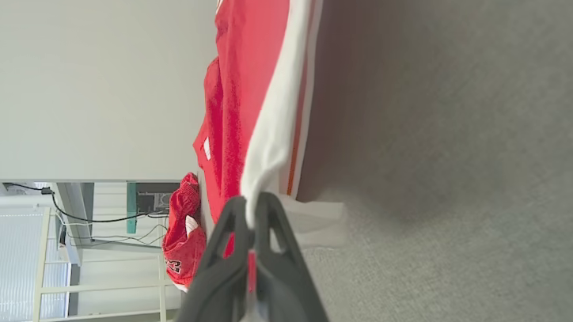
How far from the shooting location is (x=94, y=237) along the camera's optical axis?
1482 millimetres

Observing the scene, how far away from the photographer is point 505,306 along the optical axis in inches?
6.77

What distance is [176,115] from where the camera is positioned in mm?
1046

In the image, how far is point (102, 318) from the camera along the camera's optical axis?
6.258 ft

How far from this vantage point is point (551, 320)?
6.24 inches

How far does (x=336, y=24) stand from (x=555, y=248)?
0.14 metres

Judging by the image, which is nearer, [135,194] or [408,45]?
[408,45]

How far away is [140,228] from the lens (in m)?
1.53

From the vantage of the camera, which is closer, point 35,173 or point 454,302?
point 454,302

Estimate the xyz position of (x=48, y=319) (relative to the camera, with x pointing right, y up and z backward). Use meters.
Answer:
(-1.158, -0.776, -1.814)

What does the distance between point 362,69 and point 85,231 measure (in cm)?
147.3

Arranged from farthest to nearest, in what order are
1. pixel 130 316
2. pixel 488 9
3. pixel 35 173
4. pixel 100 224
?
1. pixel 130 316
2. pixel 100 224
3. pixel 35 173
4. pixel 488 9

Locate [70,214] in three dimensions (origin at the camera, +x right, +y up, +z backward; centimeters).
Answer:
(-72.4, -18.0, -124.8)

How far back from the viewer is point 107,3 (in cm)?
72.2

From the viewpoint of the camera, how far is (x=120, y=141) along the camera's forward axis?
102.8cm

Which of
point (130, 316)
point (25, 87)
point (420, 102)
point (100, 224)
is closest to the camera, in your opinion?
point (420, 102)

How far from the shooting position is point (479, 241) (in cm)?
17.3

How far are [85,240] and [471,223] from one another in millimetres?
1564

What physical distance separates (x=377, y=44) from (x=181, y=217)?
50.1cm

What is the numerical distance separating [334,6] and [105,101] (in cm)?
85.8

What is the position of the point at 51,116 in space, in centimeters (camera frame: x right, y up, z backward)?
(-57.9, 10.8, -90.1)

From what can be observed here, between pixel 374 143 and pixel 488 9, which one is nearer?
pixel 488 9

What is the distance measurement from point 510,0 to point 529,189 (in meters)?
0.07
